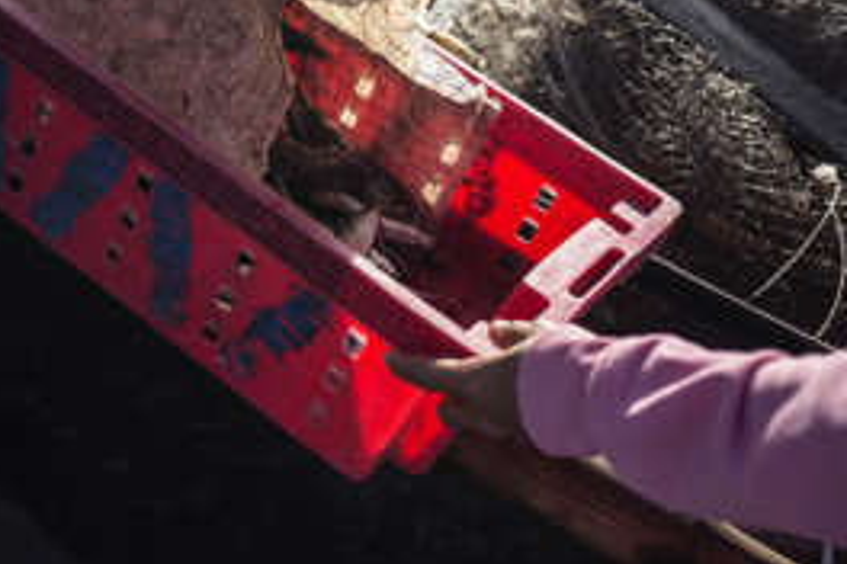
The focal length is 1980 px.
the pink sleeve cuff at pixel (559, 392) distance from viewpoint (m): 1.42
